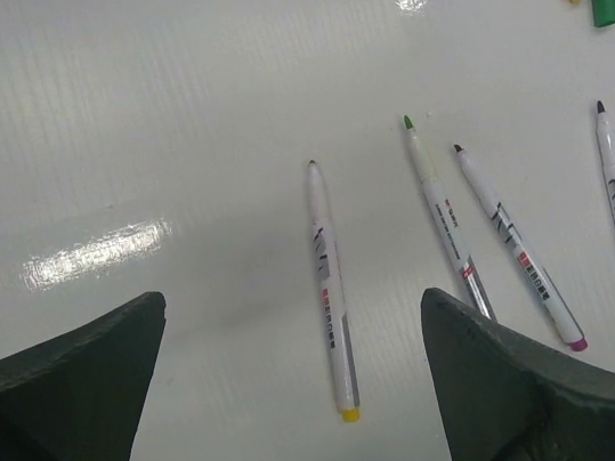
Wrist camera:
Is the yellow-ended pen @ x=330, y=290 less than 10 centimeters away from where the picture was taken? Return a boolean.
false

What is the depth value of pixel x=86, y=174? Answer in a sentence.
Measured from the camera, pixel x=86, y=174 is 20.3 centimeters away.

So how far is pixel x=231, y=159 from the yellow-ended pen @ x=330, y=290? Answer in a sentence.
A string stretched from pixel x=231, y=159 to the yellow-ended pen @ x=330, y=290 would measure 8.0 centimeters.

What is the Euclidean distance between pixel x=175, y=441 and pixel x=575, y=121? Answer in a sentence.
Pixel x=175, y=441 and pixel x=575, y=121 are 26.8 centimeters apart.

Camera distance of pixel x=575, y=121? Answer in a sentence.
Pixel x=575, y=121 lies at roughly 24.1 centimeters from the camera.

